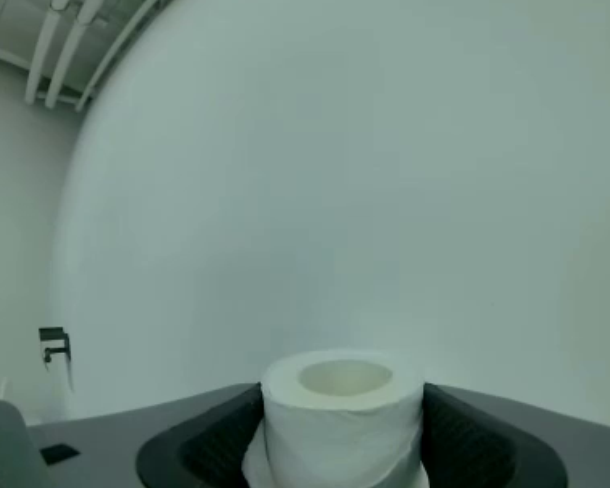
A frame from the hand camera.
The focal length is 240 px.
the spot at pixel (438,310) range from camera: 9.8 cm.
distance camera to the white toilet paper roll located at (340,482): 6.1 cm.
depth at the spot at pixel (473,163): 10.0 cm.
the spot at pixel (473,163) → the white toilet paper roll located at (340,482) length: 14.9 cm.
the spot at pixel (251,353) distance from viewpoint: 15.8 cm.
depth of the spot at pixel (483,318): 8.6 cm.
